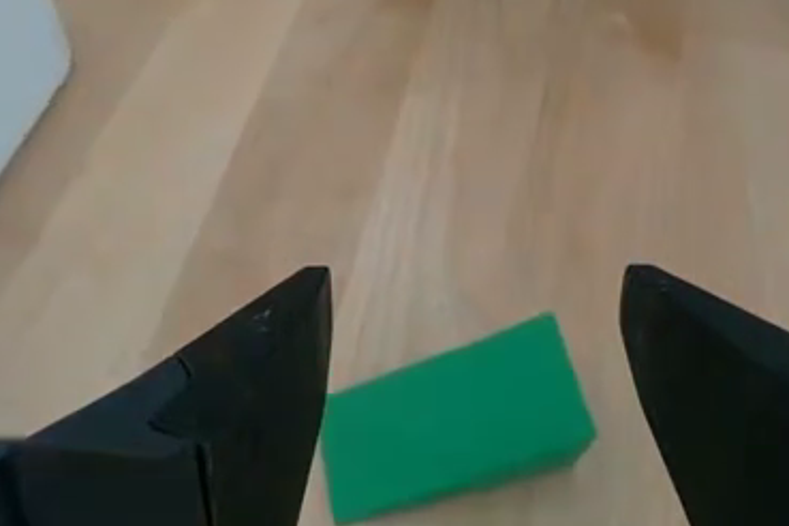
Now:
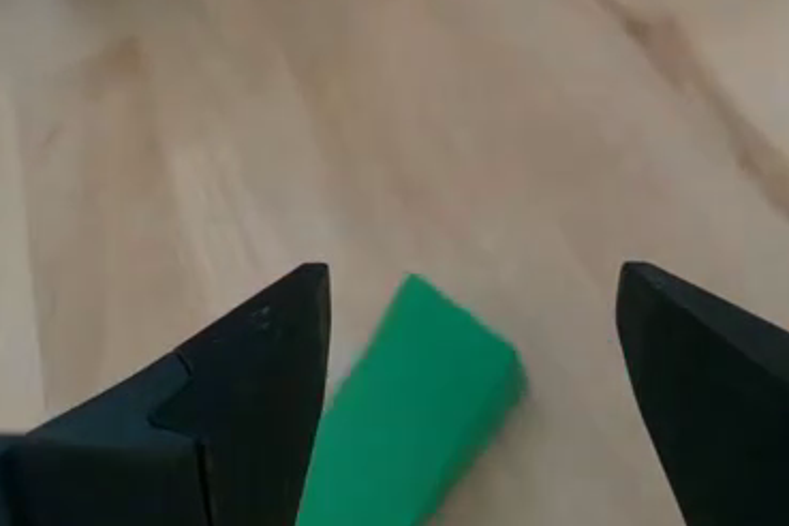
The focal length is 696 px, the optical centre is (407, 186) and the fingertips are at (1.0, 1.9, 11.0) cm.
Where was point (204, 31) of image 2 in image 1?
[493, 13]
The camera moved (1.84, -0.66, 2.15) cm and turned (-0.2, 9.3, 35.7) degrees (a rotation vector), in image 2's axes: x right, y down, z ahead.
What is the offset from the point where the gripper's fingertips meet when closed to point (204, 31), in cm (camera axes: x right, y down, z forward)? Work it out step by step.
Match in image 1: (493, 13)
Lens distortion: small
Without the rotation = (493, 13) rotated by (0.2, -9.3, -35.7) degrees = (268, 26)
Disparity in x = 268 - 204 = 64 px
Pixels from centre = 268 - 407 = -139 px
Depth = (focal length * move right - pixels from centre * move ahead) / disparity = (696 * 1.84 - (-139) * 2.15) / 64 = (1280.64 - (-298.85)) / 64 = 1579.49 / 64 = 24.7 cm
Right of the camera = (x - centre x) * depth / focal length = (204 - 407) * 24.7 / 696 = -7.2 cm
Down from the camera = (y - centre y) * depth / focal length = (31 - 186) * 24.7 / 696 = -5.5 cm
From the fingertips = (right, down, depth) - fingertips = (-7.2, -5.5, 24.7) - (1.0, 1.9, 11.0) = (-8.2, -7.4, 13.7) cm
If I closed now, would that point be between the fingertips? no
